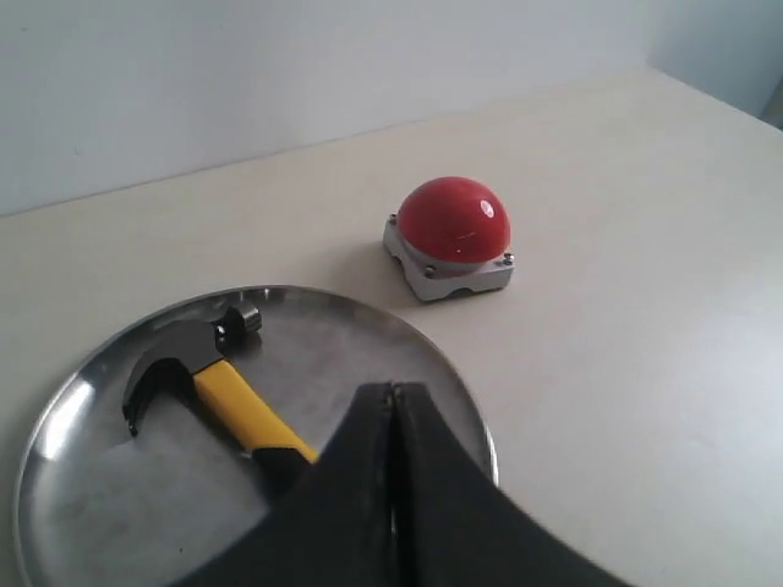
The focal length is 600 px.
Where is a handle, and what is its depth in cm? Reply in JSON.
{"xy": [226, 394], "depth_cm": 36.3}
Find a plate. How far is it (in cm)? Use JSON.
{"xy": [118, 510], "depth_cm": 32.5}
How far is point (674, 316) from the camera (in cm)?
49.0
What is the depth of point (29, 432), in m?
0.35
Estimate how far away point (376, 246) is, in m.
0.52
